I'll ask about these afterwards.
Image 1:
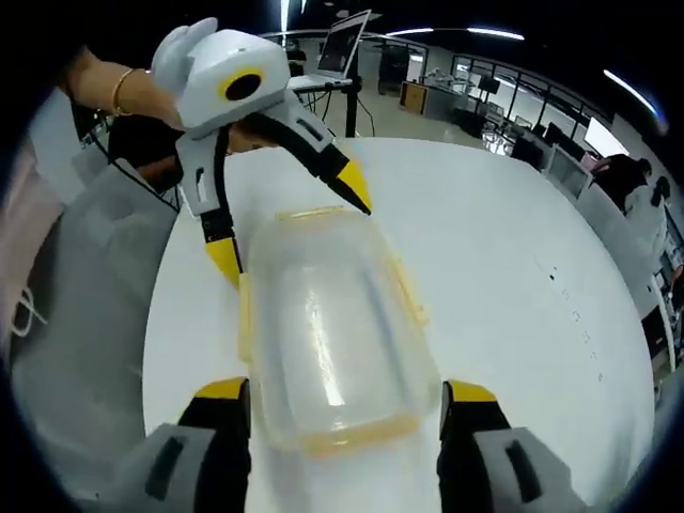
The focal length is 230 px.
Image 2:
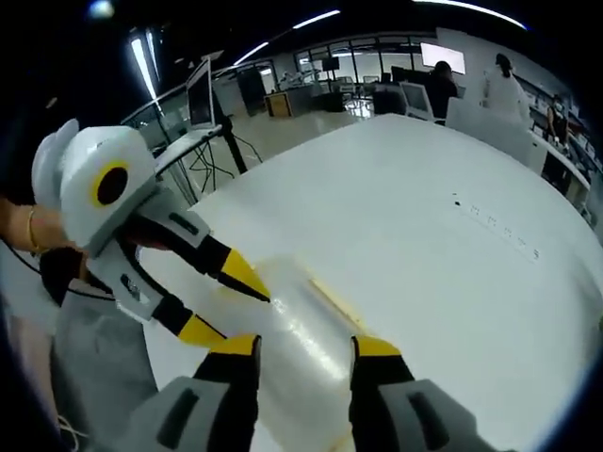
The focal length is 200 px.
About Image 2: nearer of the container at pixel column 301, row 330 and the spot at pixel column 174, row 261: the container at pixel column 301, row 330
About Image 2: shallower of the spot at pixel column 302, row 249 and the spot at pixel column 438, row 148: the spot at pixel column 302, row 249
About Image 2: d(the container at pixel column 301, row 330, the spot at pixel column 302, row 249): 0.122 m
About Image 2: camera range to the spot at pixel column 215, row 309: 0.250 m
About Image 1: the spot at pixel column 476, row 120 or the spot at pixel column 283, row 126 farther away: the spot at pixel column 476, row 120
